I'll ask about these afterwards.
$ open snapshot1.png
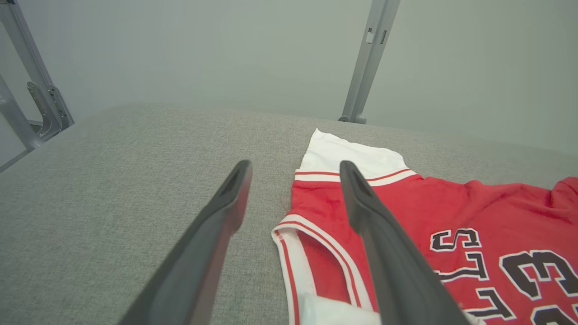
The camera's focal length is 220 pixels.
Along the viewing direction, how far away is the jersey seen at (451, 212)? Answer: 234 mm
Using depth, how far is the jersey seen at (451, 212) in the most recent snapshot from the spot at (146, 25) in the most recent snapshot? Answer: 784 mm
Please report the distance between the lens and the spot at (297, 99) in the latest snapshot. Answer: 704 mm
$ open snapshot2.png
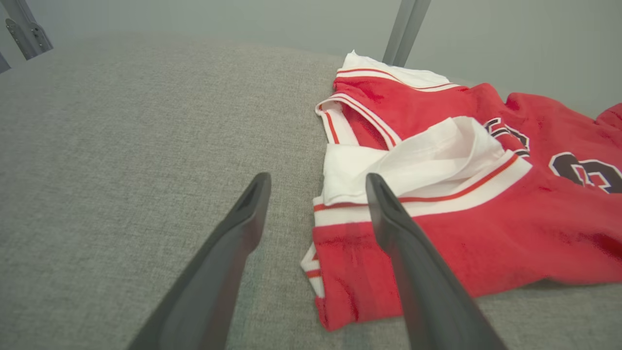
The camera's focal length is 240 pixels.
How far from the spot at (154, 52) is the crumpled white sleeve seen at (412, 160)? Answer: 308 mm
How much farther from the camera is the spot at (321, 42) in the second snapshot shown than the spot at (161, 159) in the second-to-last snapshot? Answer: 337 mm
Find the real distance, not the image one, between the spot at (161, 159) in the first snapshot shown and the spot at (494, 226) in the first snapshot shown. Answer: 391 mm
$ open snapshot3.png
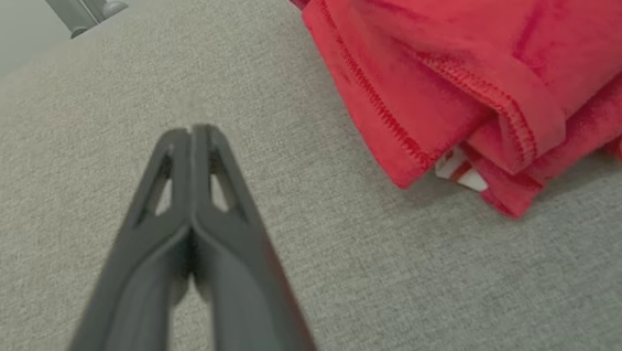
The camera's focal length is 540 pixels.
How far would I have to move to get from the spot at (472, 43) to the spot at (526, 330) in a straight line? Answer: 92 mm
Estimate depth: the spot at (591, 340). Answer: 194 mm
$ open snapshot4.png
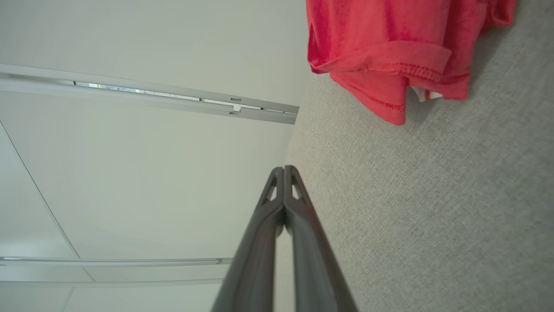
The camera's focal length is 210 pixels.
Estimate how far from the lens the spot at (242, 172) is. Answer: 929 mm
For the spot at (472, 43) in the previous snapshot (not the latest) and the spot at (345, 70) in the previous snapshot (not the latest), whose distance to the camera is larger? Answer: the spot at (345, 70) in the previous snapshot (not the latest)
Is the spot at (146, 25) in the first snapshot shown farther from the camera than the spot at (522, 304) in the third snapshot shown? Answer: yes
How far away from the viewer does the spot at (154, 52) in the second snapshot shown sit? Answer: 274 mm
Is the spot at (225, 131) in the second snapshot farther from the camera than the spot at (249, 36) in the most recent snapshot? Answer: no
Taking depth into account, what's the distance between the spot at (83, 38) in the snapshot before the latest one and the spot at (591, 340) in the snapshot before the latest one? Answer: 405 mm
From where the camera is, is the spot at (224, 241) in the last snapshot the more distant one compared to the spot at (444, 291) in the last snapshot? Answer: yes
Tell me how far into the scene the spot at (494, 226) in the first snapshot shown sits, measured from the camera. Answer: 229 mm
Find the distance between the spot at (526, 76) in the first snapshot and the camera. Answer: 642 mm
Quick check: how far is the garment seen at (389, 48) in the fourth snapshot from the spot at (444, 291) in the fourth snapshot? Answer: 156 mm
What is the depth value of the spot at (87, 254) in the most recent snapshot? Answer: 1074 mm
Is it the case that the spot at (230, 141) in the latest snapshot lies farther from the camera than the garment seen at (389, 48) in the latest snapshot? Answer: yes
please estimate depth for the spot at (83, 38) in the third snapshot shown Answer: 439 mm
